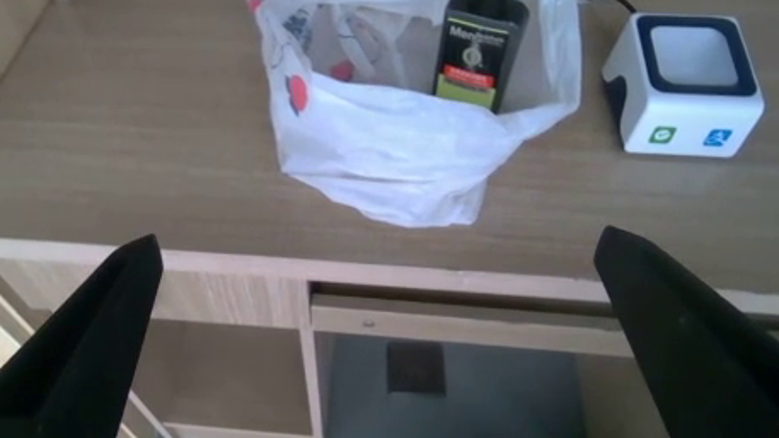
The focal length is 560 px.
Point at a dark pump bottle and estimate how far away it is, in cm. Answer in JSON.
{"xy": [476, 51], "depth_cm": 44.3}
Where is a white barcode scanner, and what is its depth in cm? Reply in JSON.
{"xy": [680, 75], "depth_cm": 44.7}
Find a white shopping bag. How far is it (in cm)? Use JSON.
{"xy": [374, 152], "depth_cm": 39.3}
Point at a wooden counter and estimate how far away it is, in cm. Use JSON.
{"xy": [120, 179], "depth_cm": 46.0}
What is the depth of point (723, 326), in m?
0.09
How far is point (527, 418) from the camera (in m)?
1.06
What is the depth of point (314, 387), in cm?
71.2
